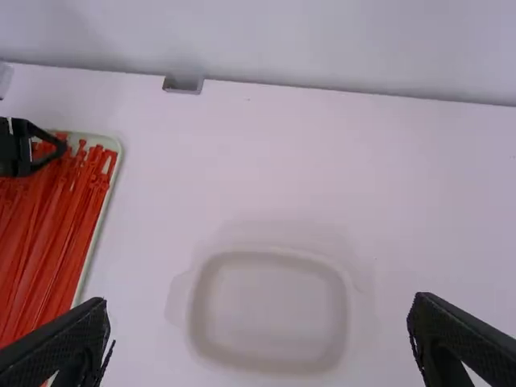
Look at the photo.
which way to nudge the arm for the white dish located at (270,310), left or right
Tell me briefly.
The white dish located at (270,310)? right.
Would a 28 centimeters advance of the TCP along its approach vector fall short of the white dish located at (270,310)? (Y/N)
N
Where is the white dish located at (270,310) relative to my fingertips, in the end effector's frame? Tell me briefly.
It's 1.3 centimeters right, 22.8 centimeters down and 22.5 centimeters forward.
